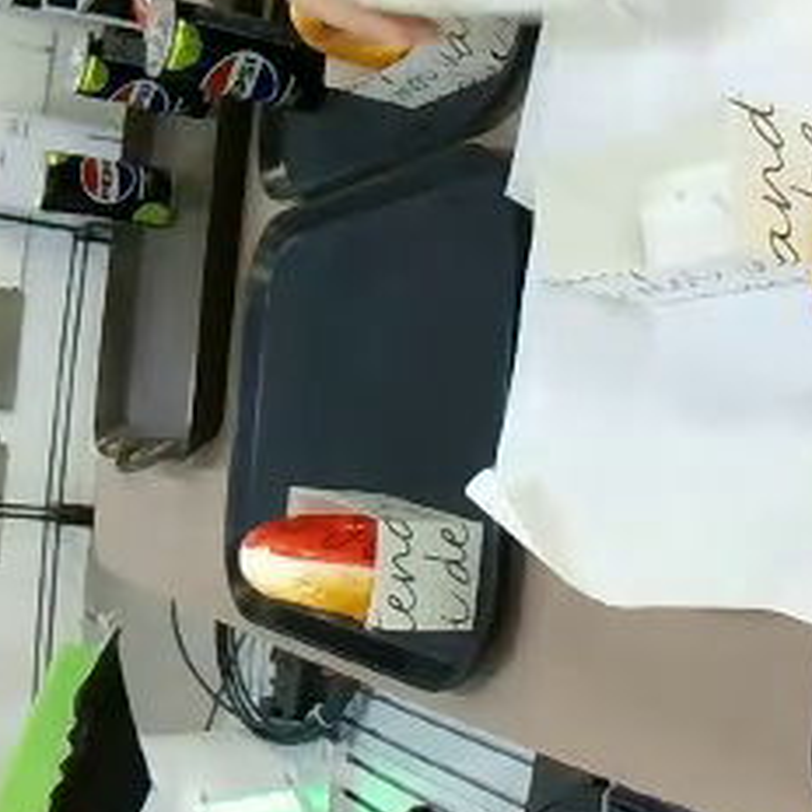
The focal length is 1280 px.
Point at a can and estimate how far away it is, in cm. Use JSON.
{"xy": [124, 190], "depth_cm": 91.6}
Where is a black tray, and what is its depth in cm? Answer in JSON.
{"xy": [386, 285], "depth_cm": 65.5}
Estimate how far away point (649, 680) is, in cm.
47.0
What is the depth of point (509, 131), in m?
0.580
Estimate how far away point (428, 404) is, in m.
0.611
